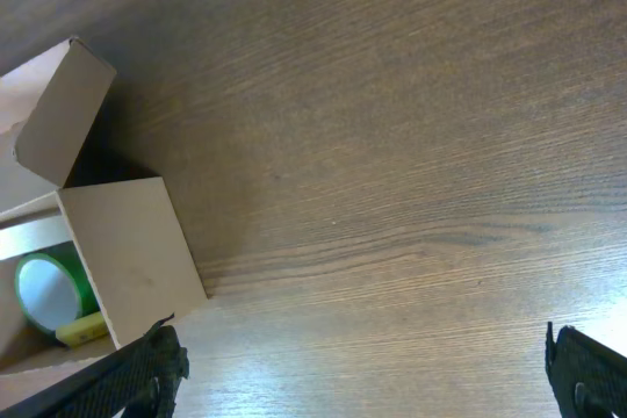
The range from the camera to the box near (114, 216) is 31.2 cm.
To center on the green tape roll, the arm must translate left.
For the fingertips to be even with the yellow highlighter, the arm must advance 20.3 cm.
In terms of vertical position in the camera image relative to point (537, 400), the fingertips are further up.
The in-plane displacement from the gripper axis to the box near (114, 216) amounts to 21.3 cm to the left and 6.5 cm down.
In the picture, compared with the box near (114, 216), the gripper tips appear lower.
